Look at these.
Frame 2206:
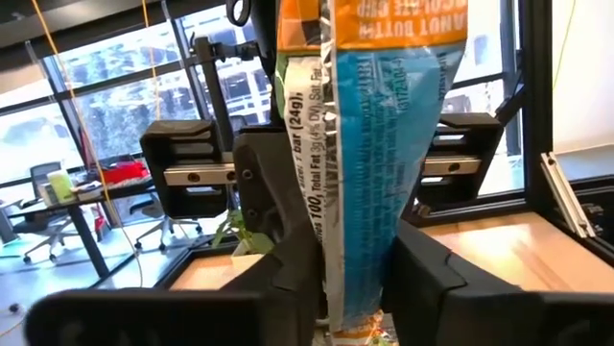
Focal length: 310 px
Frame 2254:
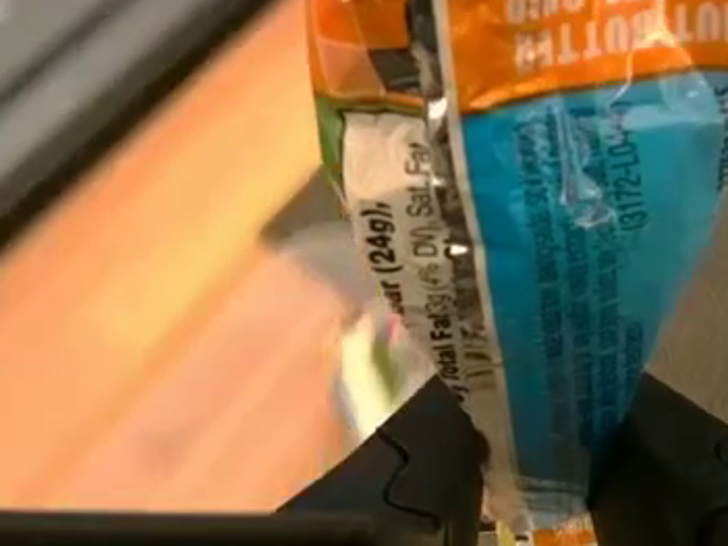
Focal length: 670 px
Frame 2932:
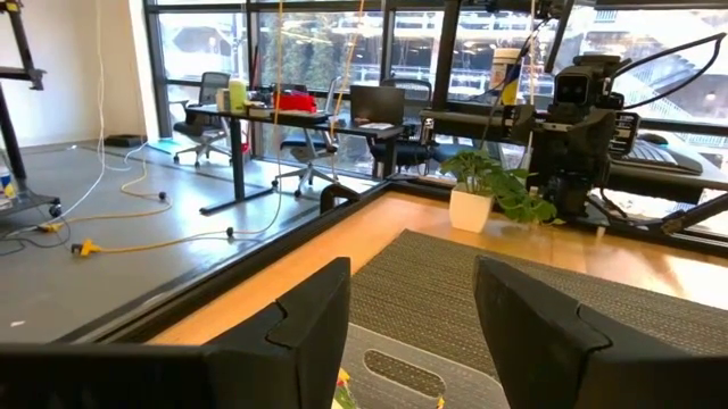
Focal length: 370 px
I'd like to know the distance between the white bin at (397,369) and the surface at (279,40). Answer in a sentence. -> The white bin at (397,369) and the surface at (279,40) are 395.3 cm apart.
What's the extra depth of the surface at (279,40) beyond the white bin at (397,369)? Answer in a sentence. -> Along the optical axis, the surface at (279,40) lies beyond the white bin at (397,369) by 337.4 cm.
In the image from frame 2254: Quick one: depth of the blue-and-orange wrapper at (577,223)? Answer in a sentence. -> From the lens, the blue-and-orange wrapper at (577,223) is about 5.6 cm away.
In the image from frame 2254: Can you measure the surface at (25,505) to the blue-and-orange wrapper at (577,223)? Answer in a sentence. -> A straight line from the surface at (25,505) to the blue-and-orange wrapper at (577,223) would be 31.4 cm long.
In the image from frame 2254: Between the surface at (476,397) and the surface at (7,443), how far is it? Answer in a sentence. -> The Euclidean distance from the surface at (7,443) to the surface at (476,397) measures 29.5 cm.
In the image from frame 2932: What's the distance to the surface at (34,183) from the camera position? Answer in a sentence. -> Along the camera's viewing axis, the surface at (34,183) is 305.2 cm out.
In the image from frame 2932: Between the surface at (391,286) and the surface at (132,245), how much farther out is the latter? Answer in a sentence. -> The extra depth of the surface at (132,245) over the surface at (391,286) is 176.3 cm.
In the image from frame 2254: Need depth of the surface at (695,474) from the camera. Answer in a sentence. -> The camera is separated from the surface at (695,474) by 6.1 cm.
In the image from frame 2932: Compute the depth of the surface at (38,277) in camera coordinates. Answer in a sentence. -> The camera is separated from the surface at (38,277) by 184.1 cm.
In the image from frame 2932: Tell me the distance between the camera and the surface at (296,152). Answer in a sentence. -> The surface at (296,152) has a depth from the camera of 327.8 cm.
